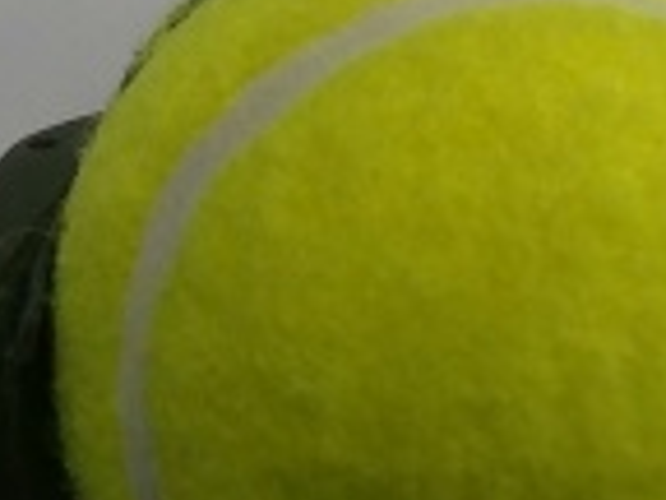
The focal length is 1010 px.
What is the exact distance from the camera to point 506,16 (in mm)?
45

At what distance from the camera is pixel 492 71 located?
0.04 m

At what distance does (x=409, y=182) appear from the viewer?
0.144 feet

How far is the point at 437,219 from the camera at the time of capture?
0.04 metres

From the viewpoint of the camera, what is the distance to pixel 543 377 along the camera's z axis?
0.143 feet

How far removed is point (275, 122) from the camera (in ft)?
0.15

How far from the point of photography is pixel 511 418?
1.73 inches

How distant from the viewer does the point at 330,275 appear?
0.147 feet
